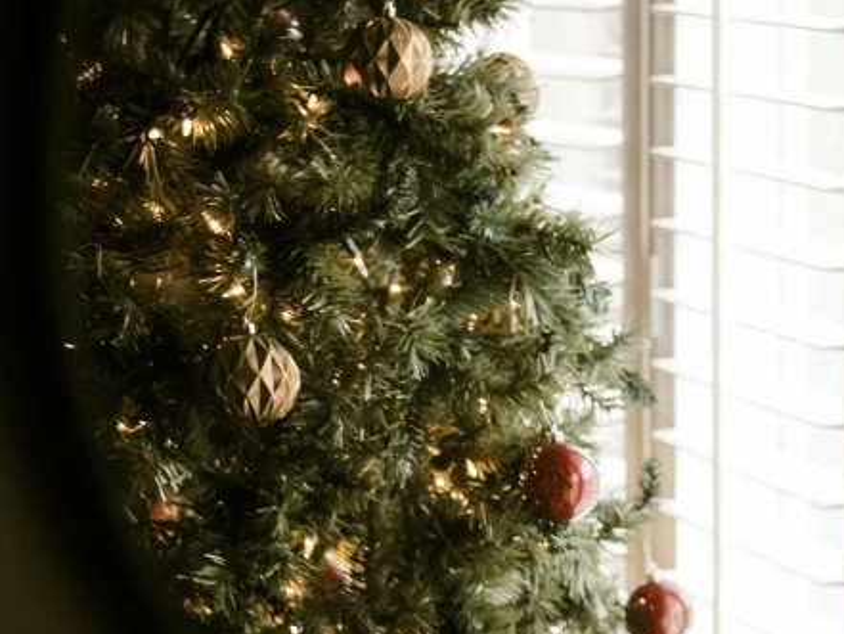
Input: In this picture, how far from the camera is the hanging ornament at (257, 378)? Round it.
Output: 2.0 meters.
